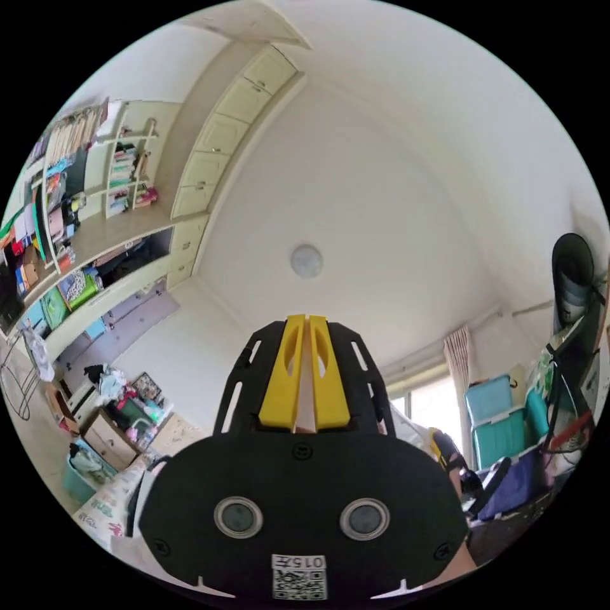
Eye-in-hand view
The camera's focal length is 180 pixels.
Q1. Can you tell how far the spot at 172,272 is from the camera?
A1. 2.233 m

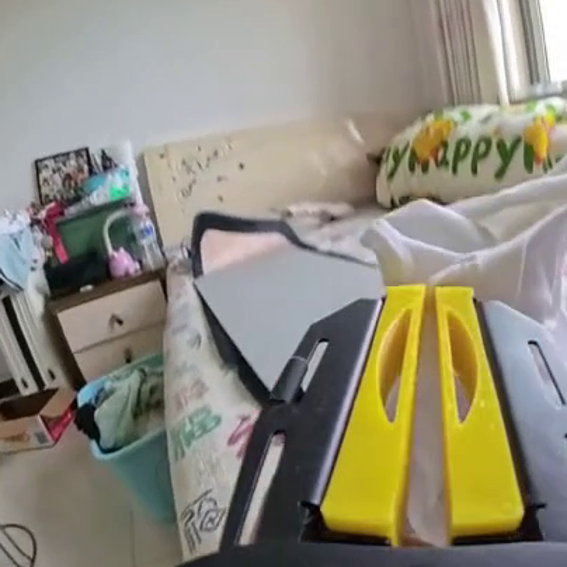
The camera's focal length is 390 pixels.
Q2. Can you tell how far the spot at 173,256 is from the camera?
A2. 2.039 m

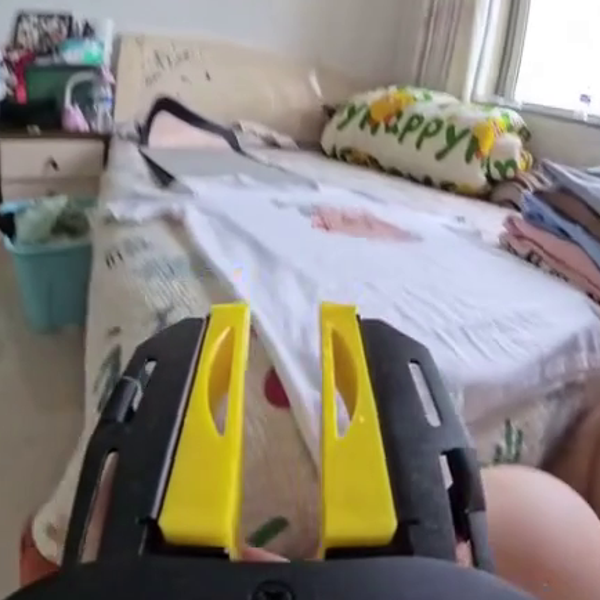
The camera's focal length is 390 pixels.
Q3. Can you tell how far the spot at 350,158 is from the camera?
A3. 2.153 m

